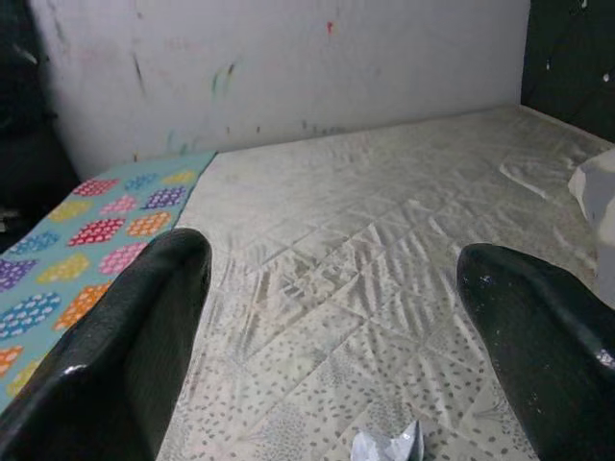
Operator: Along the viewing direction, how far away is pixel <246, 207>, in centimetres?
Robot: 111.1
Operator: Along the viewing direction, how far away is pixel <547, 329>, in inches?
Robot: 2.7
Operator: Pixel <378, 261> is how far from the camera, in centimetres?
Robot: 79.6
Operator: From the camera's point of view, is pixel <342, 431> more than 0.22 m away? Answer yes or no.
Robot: yes
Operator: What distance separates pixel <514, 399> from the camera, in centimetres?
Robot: 8.2
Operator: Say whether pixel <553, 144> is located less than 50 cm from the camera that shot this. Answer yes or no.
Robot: no
